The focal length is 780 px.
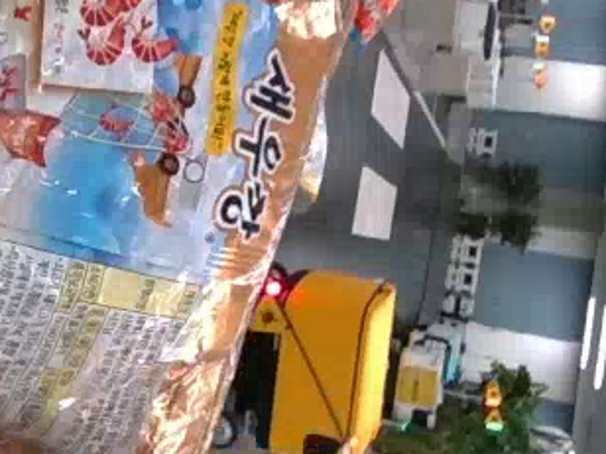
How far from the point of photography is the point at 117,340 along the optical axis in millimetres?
209

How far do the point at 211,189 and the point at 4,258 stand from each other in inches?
2.35

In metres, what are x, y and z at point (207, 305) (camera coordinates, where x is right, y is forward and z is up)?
(-0.028, 0.225, -0.022)

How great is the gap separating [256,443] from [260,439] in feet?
0.125

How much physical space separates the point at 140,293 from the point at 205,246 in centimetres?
2.3

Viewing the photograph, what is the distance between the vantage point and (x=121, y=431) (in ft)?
0.712

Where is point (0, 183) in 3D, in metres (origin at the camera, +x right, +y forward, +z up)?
(-0.075, 0.187, 0.011)

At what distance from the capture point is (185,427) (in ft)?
0.773

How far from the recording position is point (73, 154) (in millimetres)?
196

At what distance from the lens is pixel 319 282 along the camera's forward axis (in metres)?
3.248

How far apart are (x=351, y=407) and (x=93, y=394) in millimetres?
3022

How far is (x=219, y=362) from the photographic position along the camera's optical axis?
0.243 meters

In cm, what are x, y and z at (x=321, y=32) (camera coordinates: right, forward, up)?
(0.6, 24.3, 6.2)

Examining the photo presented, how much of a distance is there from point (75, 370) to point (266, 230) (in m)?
0.070

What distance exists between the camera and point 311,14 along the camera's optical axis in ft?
0.785

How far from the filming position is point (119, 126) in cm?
20.1

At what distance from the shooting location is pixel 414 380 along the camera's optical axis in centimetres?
751.7

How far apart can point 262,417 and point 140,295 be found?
124.34 inches
